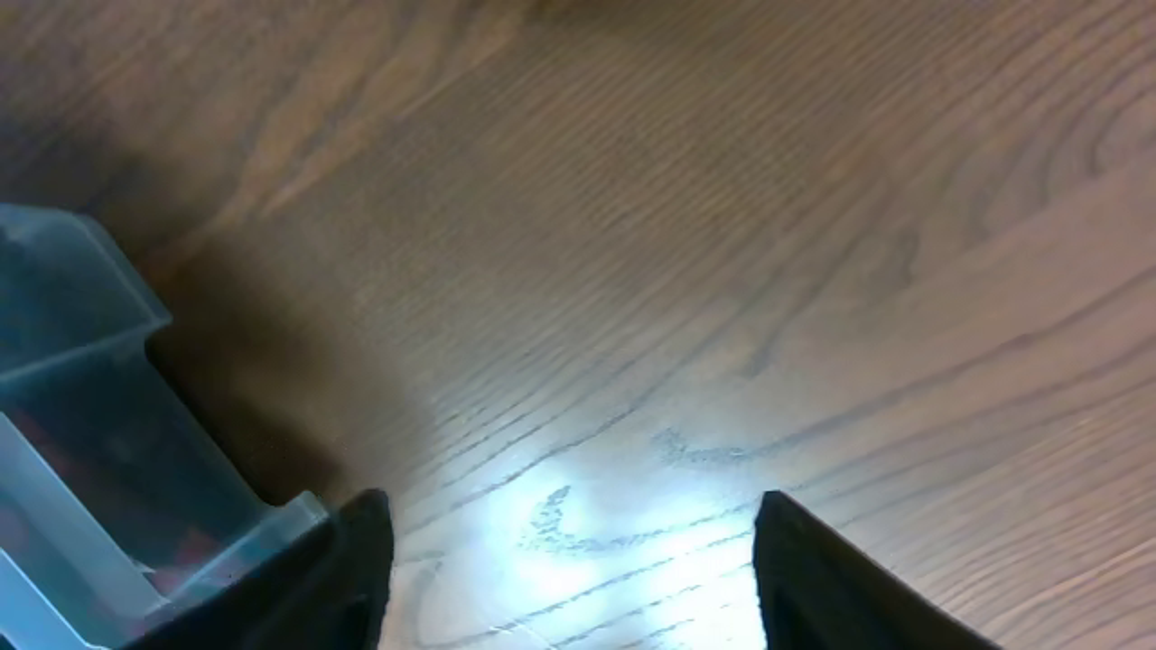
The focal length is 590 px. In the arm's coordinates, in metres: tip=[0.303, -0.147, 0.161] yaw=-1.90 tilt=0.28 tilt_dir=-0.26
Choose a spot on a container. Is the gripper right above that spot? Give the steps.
Container: at (138, 526)
Spot straight below the gripper: (583, 343)
Offset right in the image ≈ -0.169 m
Offset up in the image ≈ -0.062 m
Image right, in the arm's axes = (cos(yaw), sin(yaw)) = (cos(-1.90), sin(-1.90)) = (-0.323, -0.946)
Image up, in the arm's axes = (-sin(yaw), cos(yaw)) = (0.946, -0.323)
Move = offset right · image right + offset up · image up = -0.169 · (-0.323, -0.946) + (-0.062) · (0.946, -0.323) = (-0.004, 0.180) m
New position = tip + move = (0.303, -0.147) + (-0.004, 0.180) = (0.299, 0.033) m
Distance to move = √((-0.004)² + 0.180²) = 0.180 m
Lined up (within 0.02 m)? 0.180 ≥ 0.02, so no
